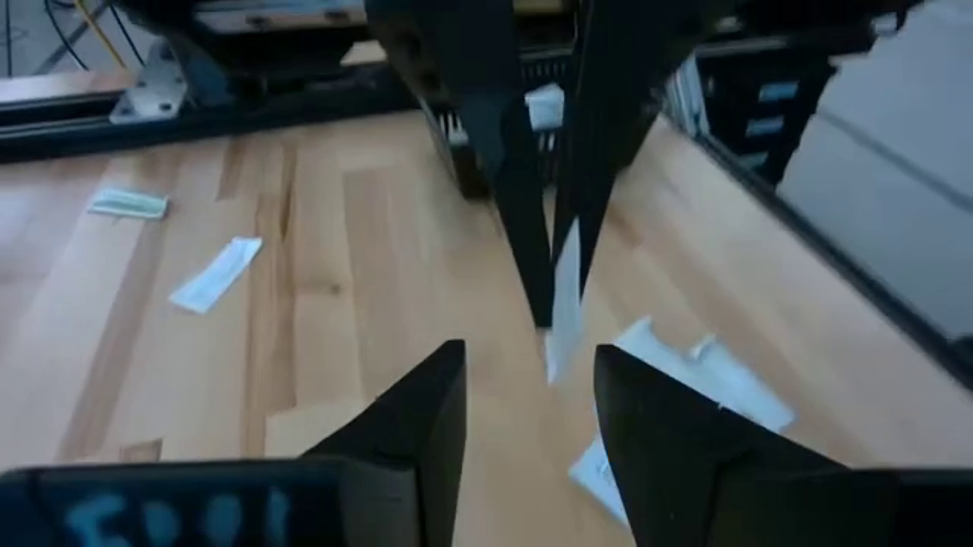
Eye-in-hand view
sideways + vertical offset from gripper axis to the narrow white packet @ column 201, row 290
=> 17.5 centimetres to the left; 4.6 centimetres down.
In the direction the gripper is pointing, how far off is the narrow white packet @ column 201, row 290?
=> 16.2 centimetres.
